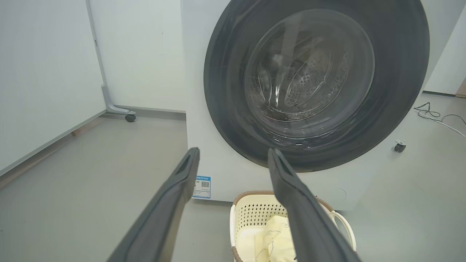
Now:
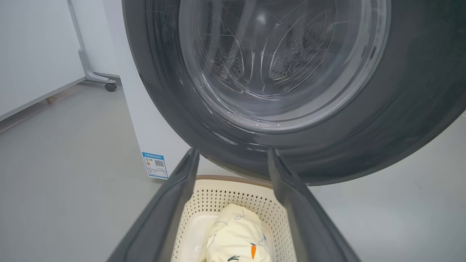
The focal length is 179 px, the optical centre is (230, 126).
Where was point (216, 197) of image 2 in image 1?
[260, 210]
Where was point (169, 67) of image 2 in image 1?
[232, 105]
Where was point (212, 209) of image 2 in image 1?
[258, 223]
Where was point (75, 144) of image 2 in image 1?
[111, 174]
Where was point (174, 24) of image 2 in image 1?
[239, 74]
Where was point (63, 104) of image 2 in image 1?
[88, 136]
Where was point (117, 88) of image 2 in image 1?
[136, 119]
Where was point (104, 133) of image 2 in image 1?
[135, 161]
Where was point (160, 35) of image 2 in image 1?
[229, 82]
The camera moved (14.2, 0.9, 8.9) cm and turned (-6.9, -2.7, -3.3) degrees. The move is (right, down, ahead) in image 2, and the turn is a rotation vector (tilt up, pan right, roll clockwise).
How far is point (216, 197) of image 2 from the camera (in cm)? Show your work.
Same point in image 1: (260, 210)
Lens distortion: small
Without the rotation = (260, 210) rotated by (6.9, 2.7, 3.3) degrees = (263, 187)
Parallax in x = 263 − 216 = 47 px
Pixels from centre = 263 − 230 = 33 px
Depth = (focal length × move right − pixels from centre × move ahead) ÷ parallax = (179 × 14.2 − 33 × 8.9) ÷ 47 = (2541.8 − 293.7) ÷ 47 = 2248.1 ÷ 47 = 47.8 cm
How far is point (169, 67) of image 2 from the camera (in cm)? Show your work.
Same point in image 1: (232, 105)
Lens distortion: small
Without the rotation = (232, 105) rotated by (6.9, 2.7, 3.3) degrees = (242, 83)
Parallax in x = 242 − 169 = 73 px
Pixels from centre = 242 − 230 = 12 px
Depth = (focal length × move right − pixels from centre × move ahead) ÷ parallax = (179 × 14.2 − 12 × 8.9) ÷ 73 = (2541.8 − 106.8) ÷ 73 = 2435 ÷ 73 = 33.4 cm
